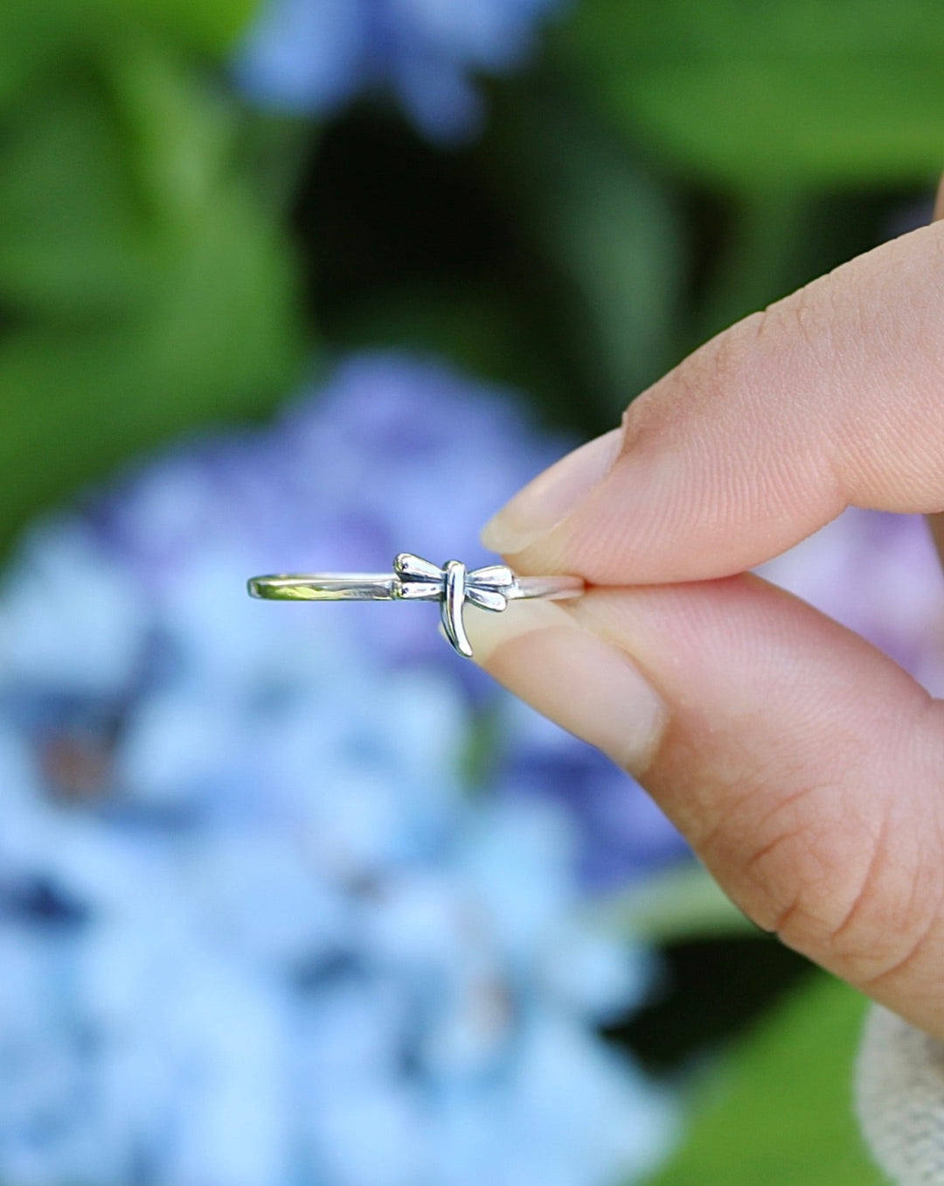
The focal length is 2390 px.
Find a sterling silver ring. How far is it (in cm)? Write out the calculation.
Position in the image: (422, 589)
Endpoints: (249, 585), (581, 592)
Size in pixels = sqrt((581 - 249)**2 + (592 - 585)**2) = 332 px
Actual size ~ 1.9 cm
Depth = focal length * actual size / size in pixels = 2390 * 1.9 / 332 = 13.7 cm
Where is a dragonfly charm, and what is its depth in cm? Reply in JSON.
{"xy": [453, 590], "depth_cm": 13.9}
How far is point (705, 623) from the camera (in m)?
0.137
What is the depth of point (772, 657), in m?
0.136
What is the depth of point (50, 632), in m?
0.179
